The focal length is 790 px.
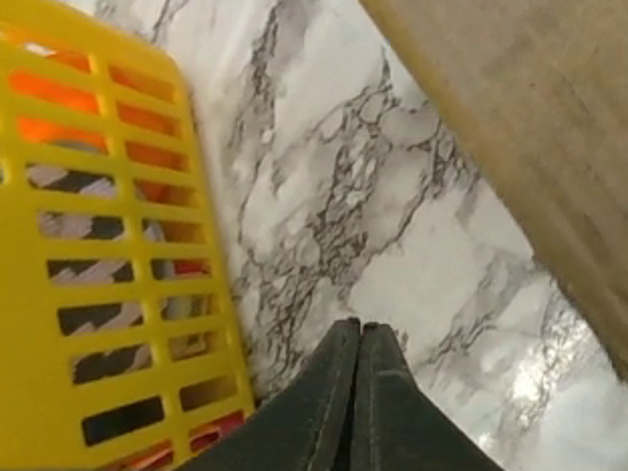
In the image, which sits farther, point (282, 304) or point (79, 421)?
point (282, 304)

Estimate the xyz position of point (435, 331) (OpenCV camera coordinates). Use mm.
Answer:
(47, 36, 297)

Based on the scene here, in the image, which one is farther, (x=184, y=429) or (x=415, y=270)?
(x=415, y=270)

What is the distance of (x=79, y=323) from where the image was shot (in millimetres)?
251

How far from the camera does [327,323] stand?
319mm

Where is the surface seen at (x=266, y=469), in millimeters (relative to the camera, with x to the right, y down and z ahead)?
(-5, 24, 81)

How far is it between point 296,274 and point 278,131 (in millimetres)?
59

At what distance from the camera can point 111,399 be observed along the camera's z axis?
248 millimetres

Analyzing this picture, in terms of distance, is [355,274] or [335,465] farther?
[355,274]

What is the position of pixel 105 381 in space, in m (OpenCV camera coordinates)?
(-0.063, 0.045, 0.247)

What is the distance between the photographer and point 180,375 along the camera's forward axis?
0.922ft

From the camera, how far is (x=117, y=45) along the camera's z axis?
298 millimetres

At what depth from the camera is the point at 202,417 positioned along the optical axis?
0.944 feet

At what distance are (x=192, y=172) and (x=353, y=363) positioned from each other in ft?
0.710

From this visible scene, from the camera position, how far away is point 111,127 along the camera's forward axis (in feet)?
0.920

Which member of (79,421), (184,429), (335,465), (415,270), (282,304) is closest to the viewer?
(335,465)

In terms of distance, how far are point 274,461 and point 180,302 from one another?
0.218 m

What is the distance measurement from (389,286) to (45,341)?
0.427ft

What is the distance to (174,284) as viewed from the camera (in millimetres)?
293

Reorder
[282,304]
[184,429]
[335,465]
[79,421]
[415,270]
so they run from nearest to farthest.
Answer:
[335,465]
[79,421]
[184,429]
[415,270]
[282,304]

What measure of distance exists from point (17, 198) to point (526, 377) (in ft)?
0.588

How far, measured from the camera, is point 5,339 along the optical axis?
0.708 ft

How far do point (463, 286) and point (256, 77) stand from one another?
12.3 cm
